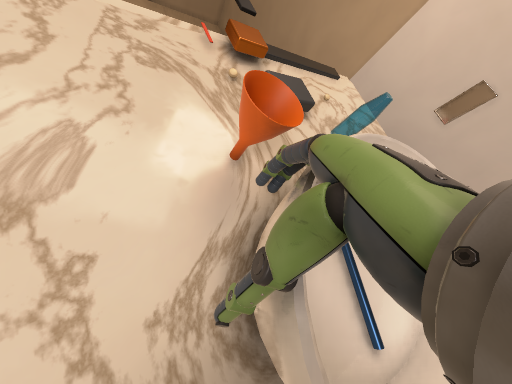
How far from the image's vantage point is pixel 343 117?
0.623 m

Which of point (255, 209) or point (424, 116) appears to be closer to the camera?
point (255, 209)

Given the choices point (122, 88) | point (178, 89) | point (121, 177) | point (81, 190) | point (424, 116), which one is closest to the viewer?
point (81, 190)

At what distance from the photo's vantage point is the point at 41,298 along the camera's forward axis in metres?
0.156

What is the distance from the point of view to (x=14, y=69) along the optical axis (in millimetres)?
216

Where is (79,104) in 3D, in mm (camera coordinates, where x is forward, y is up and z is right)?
(234, 108, -218)

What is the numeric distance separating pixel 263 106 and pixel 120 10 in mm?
324

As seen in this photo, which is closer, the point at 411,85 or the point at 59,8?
the point at 59,8

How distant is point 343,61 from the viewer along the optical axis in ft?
3.743

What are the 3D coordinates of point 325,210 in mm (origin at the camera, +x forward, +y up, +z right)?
(77, -7, 28)

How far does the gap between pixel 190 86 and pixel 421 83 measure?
1051 millimetres

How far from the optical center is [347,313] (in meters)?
0.261

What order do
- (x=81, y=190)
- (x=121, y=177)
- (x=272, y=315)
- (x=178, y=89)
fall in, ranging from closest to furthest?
(x=272, y=315) → (x=81, y=190) → (x=121, y=177) → (x=178, y=89)

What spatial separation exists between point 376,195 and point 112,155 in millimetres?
274

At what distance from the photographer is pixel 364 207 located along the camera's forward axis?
6.2 centimetres

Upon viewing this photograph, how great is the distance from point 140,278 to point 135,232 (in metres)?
0.048

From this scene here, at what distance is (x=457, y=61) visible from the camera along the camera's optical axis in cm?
76.2

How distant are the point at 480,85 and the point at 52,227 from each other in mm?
1262

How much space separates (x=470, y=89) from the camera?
2.447 ft

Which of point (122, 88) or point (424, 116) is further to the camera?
point (424, 116)

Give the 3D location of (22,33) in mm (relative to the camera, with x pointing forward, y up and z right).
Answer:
(236, 197, -291)

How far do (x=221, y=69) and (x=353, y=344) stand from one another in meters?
0.527

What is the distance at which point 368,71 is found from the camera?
3.305 ft
